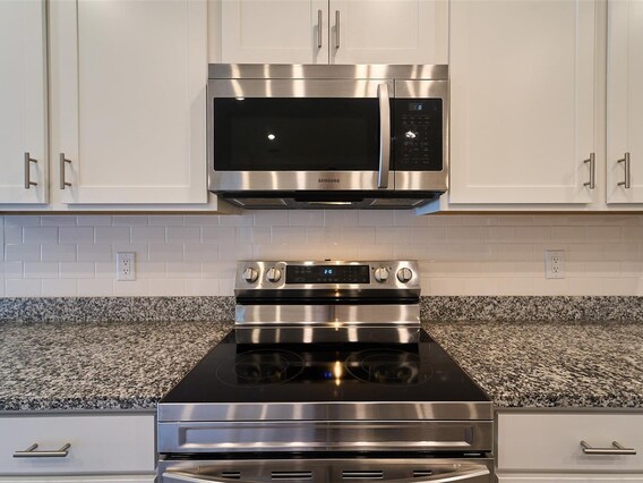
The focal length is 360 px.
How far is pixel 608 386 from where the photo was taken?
2.91 ft

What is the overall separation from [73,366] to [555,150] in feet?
5.39

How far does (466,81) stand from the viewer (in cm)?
122

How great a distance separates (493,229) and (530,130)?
1.52ft

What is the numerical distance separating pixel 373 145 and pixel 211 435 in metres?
0.94

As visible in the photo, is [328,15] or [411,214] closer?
[328,15]

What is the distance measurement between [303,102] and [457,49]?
1.81 feet

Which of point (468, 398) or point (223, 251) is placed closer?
point (468, 398)

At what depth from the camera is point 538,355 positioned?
1086 millimetres

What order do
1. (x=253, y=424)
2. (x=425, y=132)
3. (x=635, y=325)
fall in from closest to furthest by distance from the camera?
(x=253, y=424) < (x=425, y=132) < (x=635, y=325)

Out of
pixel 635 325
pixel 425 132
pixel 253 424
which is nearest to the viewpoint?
pixel 253 424

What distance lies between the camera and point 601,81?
1.22 metres

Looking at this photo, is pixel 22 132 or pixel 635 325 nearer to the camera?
pixel 22 132

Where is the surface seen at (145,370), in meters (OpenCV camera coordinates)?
(-0.48, 0.35, 0.99)

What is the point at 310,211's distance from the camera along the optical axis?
1.56m

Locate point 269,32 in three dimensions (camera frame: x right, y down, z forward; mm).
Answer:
(-172, -696, 1210)

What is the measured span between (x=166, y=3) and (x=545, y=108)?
4.33ft

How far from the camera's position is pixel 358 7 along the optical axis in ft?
3.95

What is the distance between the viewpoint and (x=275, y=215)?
61.4 inches

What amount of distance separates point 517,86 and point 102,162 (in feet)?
4.69

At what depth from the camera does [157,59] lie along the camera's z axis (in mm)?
1222

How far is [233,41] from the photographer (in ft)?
3.97

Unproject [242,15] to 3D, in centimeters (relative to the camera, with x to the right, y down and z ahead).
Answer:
(-26, -75, 121)
